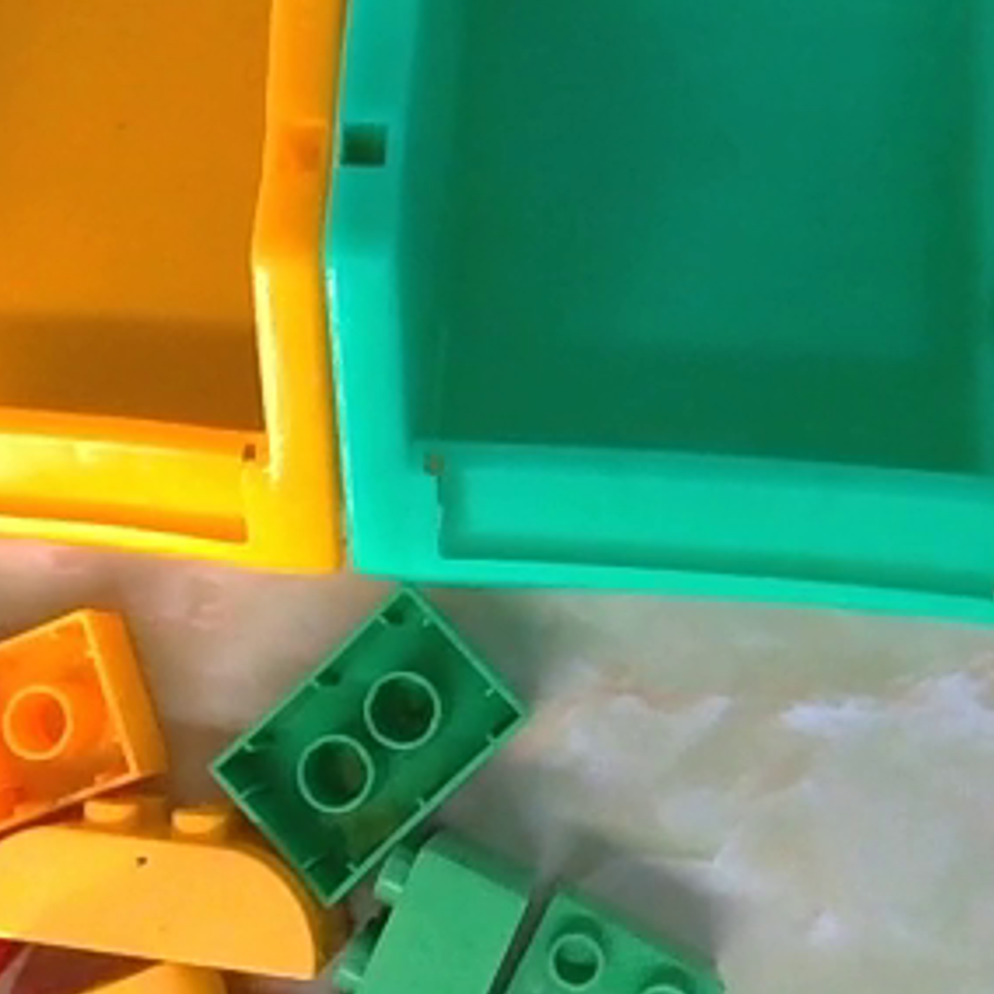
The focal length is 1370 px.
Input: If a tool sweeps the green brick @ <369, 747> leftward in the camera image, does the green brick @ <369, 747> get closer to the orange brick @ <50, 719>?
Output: Yes.
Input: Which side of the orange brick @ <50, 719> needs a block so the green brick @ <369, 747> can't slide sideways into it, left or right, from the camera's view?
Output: Right.
